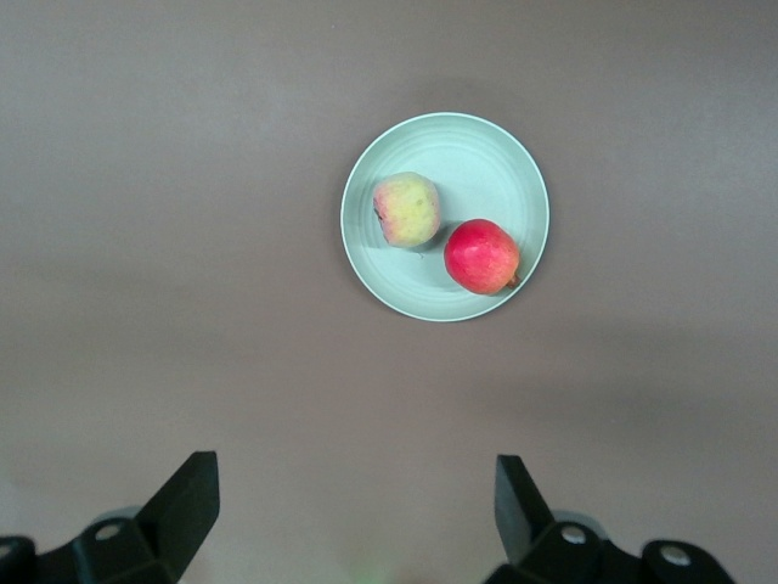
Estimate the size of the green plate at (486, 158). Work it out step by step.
Real span ~ 22.6 cm
Edge pixels: (370, 292), (519, 143)
Span in pixels = sqrt((519 - 370)**2 + (292 - 143)**2) = 211 px
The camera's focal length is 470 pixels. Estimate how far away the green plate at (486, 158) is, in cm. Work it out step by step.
Distance = focal length * real span / span in pixels = 470 * 22.6 / 211 = 50.3 cm
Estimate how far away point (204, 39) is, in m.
0.523
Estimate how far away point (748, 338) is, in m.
0.527
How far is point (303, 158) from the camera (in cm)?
53.8
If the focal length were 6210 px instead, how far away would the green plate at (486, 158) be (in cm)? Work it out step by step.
Distance = focal length * real span / span in pixels = 6210 * 22.6 / 211 = 665.1 cm
